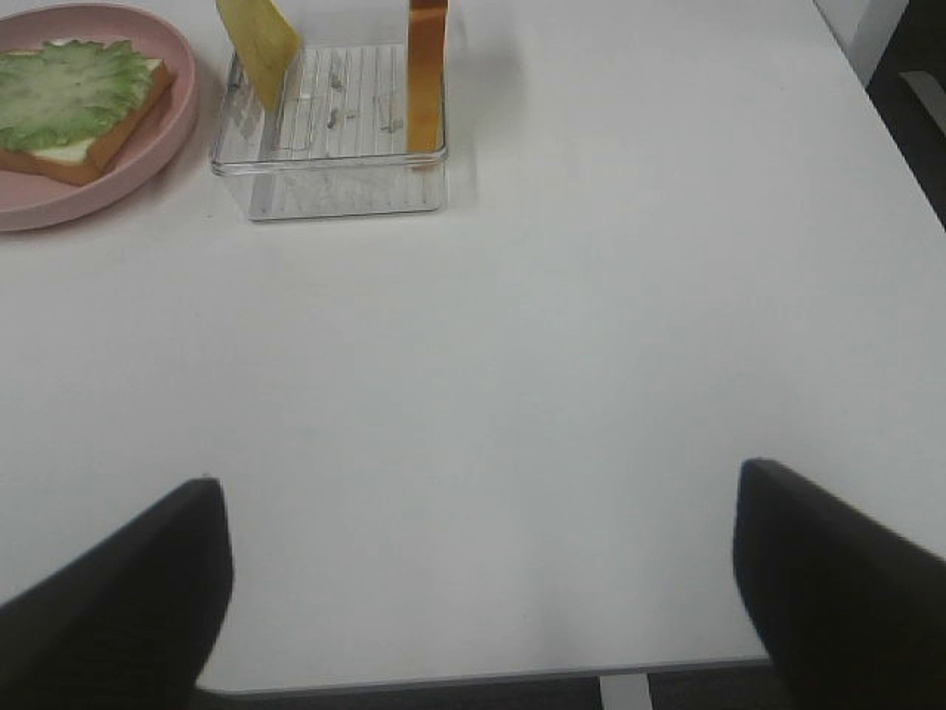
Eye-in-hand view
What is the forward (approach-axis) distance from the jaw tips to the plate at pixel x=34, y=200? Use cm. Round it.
35
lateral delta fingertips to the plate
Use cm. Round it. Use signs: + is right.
-26
